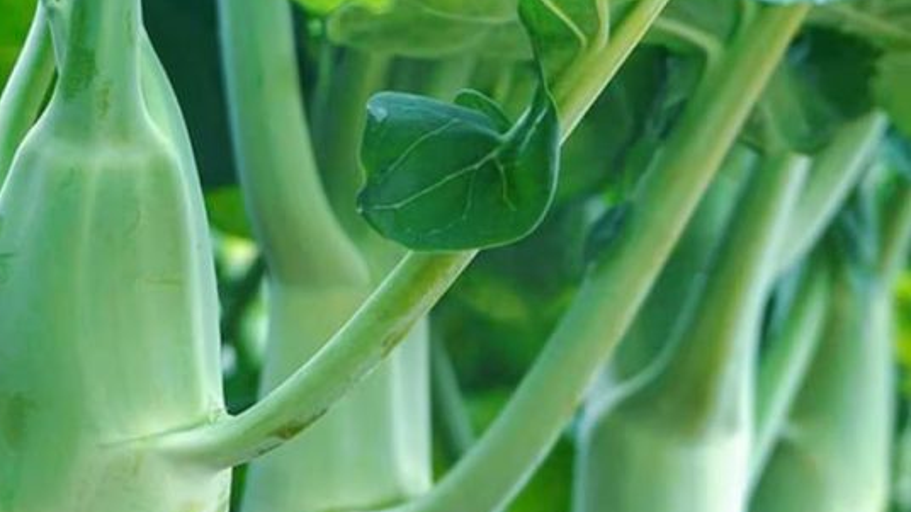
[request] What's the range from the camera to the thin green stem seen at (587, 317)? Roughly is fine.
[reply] The thin green stem seen at (587, 317) sits about 65 centimetres away.
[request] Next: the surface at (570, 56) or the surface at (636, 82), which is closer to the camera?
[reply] The surface at (570, 56) is the nearer one.
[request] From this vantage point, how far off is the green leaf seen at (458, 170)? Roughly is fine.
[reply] It's roughly 58 centimetres from the lens.
